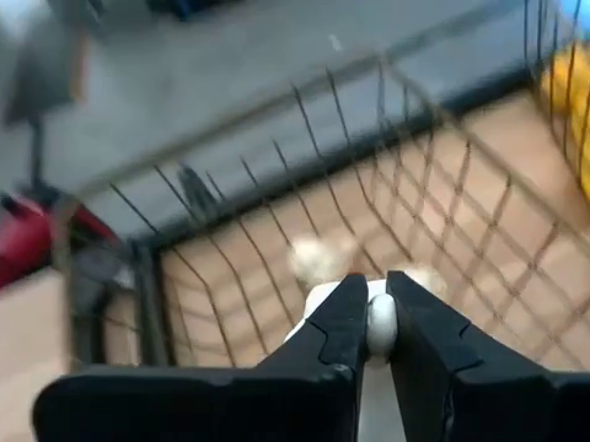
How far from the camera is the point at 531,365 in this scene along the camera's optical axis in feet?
0.19

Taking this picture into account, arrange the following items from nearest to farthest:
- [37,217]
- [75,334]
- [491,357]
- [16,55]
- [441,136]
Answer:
[491,357] → [75,334] → [441,136] → [37,217] → [16,55]

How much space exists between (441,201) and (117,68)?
2.33m

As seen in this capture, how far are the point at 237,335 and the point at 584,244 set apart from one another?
274 millimetres

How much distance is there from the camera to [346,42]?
1801 millimetres

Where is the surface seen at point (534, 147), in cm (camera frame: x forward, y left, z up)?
(34.6, -21.9, 6.7)

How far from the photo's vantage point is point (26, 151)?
199.8 cm

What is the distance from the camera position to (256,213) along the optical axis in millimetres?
389

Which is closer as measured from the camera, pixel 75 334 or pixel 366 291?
pixel 366 291

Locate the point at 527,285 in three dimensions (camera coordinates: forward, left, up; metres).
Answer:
(0.279, -0.173, -0.048)

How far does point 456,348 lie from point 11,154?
2.42 m

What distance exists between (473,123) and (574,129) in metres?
0.09

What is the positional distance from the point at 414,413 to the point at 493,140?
35.4 cm

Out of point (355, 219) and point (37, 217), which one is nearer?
point (355, 219)

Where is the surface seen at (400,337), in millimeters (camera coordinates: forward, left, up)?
(82, -22, -24)

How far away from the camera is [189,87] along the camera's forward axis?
6.375 ft

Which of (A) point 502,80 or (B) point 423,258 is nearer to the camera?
(B) point 423,258

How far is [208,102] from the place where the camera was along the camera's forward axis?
1.83 meters

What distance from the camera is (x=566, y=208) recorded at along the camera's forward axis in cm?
30.3

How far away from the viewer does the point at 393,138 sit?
386mm

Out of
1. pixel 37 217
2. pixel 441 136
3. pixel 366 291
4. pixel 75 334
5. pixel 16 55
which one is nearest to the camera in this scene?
pixel 366 291

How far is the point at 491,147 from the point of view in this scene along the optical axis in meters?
0.36

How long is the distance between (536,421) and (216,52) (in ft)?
7.37
